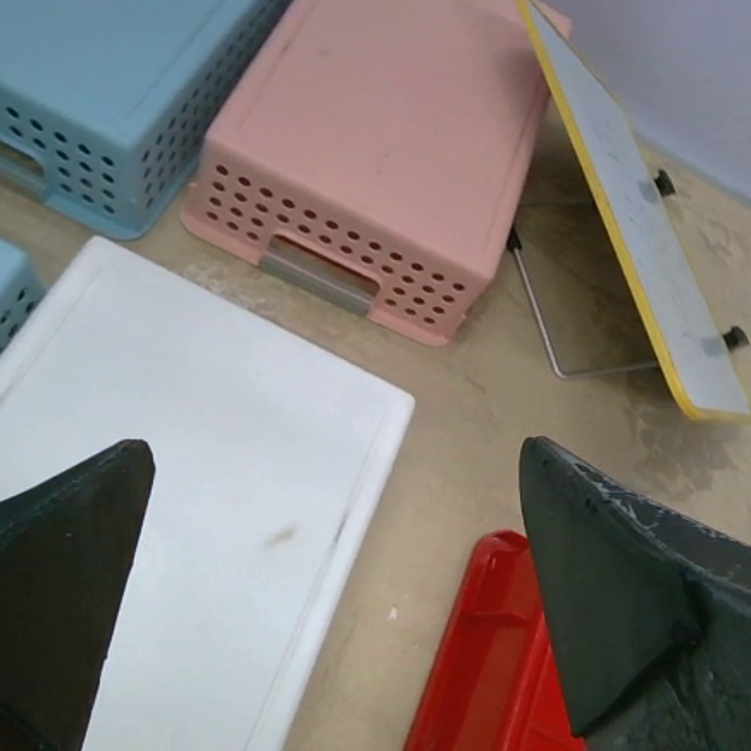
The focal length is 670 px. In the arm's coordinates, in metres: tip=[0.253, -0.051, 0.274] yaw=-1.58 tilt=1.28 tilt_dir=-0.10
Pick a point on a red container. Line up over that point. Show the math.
Red container: at (493, 686)
Where the gripper would land: (231, 558)
Gap right in the picture: about 0.143 m
Gap up in the picture: about -0.054 m
Picture right, in the arm's axes = (cos(yaw), sin(yaw)) = (cos(-1.58), sin(-1.58)) = (-0.009, -1.000)
Picture up, in the arm's axes = (-sin(yaw), cos(yaw)) = (1.000, -0.009)
Move = gap right * picture right + gap up * picture up = 0.143 * (-0.009, -1.000) + (-0.054) * (1.000, -0.009) = (-0.055, -0.143) m
Target = tip + move = (0.253, -0.051) + (-0.055, -0.143) = (0.198, -0.194) m
Length of the move = sqrt((-0.055)^2 + (-0.143)^2) = 0.153 m
Lined up before moving (within 0.02 m)? 0.153 >= 0.02, so no
